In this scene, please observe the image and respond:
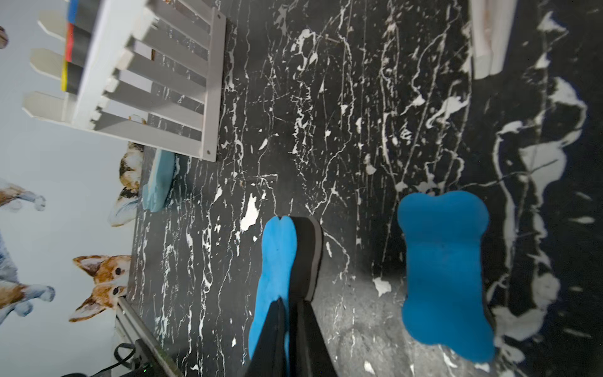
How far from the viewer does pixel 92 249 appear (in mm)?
531

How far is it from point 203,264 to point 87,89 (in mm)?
223

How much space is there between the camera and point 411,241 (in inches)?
4.51

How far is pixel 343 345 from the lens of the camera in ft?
0.497

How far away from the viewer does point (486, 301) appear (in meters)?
0.107

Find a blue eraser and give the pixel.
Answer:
(277, 258)

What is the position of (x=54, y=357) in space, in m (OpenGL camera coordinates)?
(-0.550, -0.359, -0.485)

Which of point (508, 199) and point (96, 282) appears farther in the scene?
point (96, 282)

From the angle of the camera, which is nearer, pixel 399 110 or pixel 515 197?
pixel 515 197

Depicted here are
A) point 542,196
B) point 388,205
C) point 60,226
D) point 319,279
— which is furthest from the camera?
point 60,226

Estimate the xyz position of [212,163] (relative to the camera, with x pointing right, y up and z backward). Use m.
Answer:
(-0.116, 0.037, -0.308)

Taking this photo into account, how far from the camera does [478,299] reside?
0.310 feet

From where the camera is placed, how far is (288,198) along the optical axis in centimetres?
20.3

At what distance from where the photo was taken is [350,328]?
0.150 meters

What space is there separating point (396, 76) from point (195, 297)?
1.107 feet

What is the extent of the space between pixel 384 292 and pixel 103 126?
11.41 inches

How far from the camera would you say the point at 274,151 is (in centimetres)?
22.3

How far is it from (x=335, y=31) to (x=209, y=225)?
0.259 m
